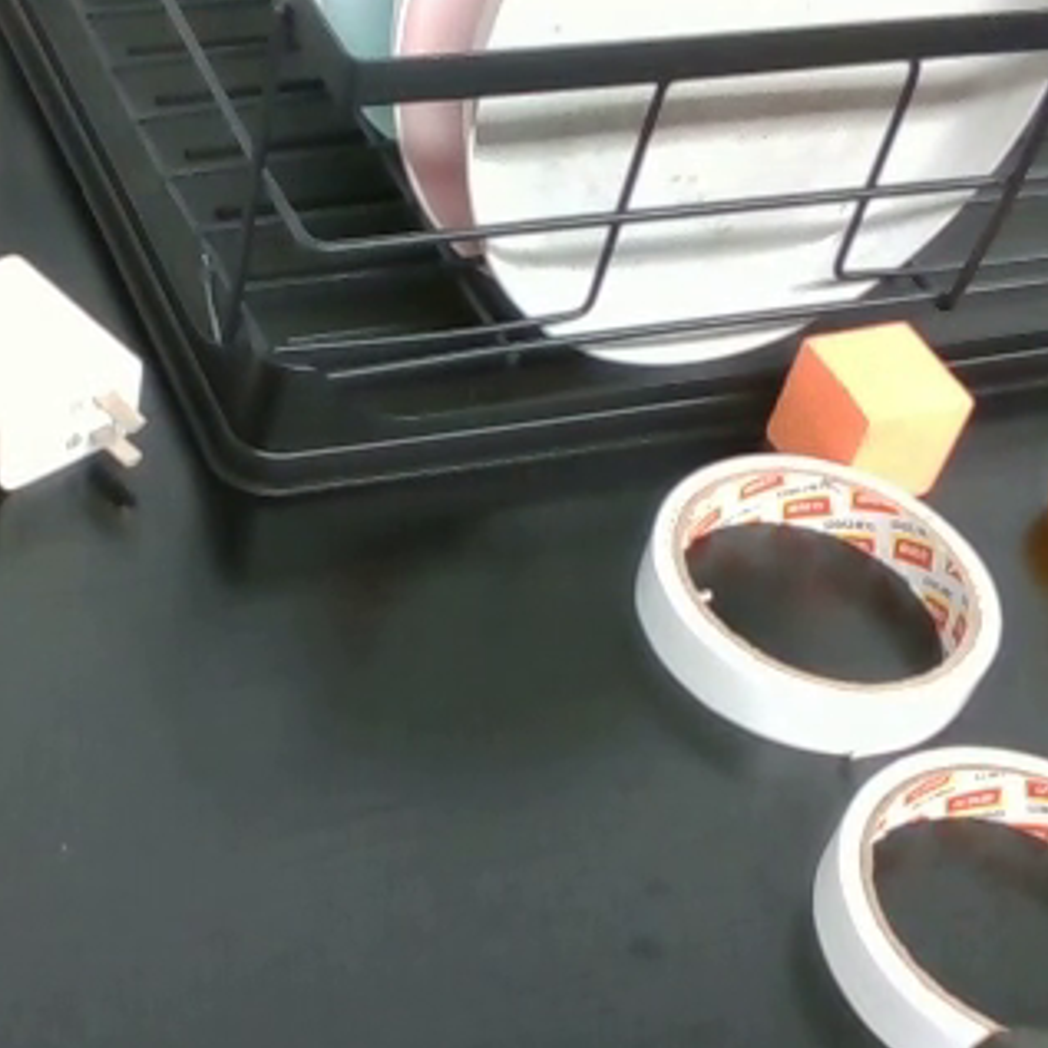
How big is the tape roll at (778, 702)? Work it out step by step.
Real span ≈ 9.3 cm
Edges: (657, 526), (976, 685)
Span in pixels = √((976 − 657)² + (685 − 526)²) = 356 px
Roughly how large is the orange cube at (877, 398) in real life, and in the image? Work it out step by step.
Real span ≈ 5.0 cm
Edges: (792, 371), (962, 425)
Span in pixels = √((962 − 792)² + (425 − 371)²) = 178 px
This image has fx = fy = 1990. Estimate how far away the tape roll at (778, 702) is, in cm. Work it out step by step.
Distance from the camera = focal length × real span / span in pixels = 1990 × 9.3 / 356 = 52.0 cm
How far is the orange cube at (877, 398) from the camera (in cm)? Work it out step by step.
Distance from the camera = focal length × real span / span in pixels = 1990 × 5.0 / 178 = 55.9 cm
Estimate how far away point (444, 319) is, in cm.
60.5
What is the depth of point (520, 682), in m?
0.52
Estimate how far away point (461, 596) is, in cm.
53.8
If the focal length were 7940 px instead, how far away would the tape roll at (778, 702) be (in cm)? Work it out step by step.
Distance from the camera = focal length × real span / span in pixels = 7940 × 9.3 / 356 = 207.4 cm
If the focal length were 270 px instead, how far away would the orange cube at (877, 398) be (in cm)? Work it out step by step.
Distance from the camera = focal length × real span / span in pixels = 270 × 5.0 / 178 = 7.6 cm
